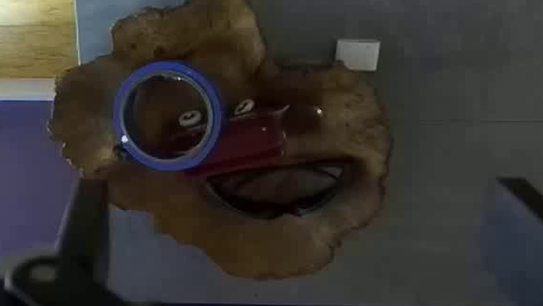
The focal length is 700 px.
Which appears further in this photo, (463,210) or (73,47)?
(73,47)

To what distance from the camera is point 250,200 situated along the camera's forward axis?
2.248 ft

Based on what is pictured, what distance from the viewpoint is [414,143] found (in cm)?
70.8

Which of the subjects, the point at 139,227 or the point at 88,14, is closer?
the point at 88,14

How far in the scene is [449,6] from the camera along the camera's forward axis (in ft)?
2.121

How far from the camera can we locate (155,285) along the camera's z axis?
76.5cm

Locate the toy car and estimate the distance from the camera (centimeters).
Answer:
(252,141), 63.6 centimeters

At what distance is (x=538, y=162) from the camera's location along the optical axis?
72.8cm

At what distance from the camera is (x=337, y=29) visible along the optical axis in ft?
2.127

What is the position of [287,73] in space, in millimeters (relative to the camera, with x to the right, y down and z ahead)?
(12, -70, 616)

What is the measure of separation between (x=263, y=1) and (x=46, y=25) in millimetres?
933

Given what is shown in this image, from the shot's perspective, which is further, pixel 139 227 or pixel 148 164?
pixel 139 227

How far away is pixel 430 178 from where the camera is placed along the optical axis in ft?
2.386

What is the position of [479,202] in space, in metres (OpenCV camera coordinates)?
(0.205, 0.049, 0.743)

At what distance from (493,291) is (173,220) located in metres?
0.362

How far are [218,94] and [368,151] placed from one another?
0.504ft

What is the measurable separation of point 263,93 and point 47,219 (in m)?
0.612

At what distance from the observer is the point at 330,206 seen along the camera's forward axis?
68.1 centimetres
